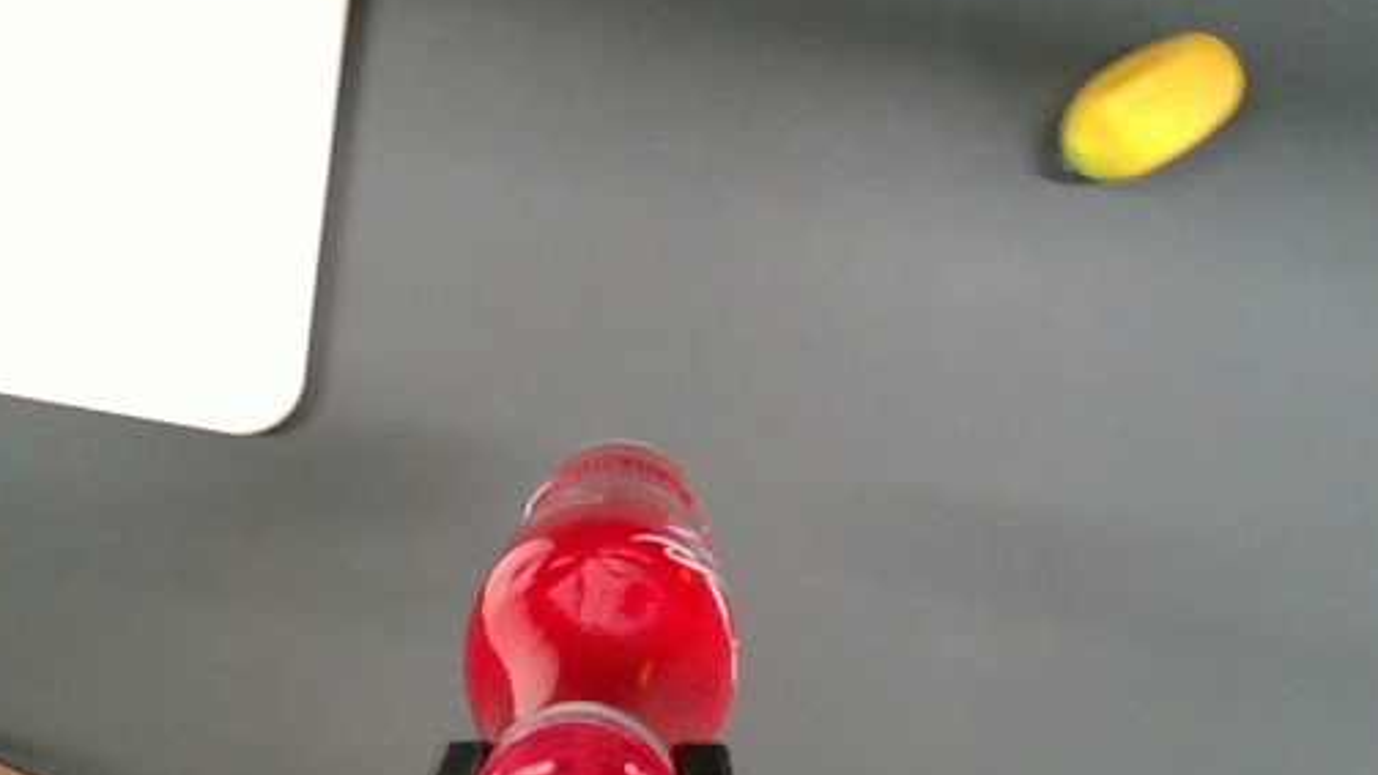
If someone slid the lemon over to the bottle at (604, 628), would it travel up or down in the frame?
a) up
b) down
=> b
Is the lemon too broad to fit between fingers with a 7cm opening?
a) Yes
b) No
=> b
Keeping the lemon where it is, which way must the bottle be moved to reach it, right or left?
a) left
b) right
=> b
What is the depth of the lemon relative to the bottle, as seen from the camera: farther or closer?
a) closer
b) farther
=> b
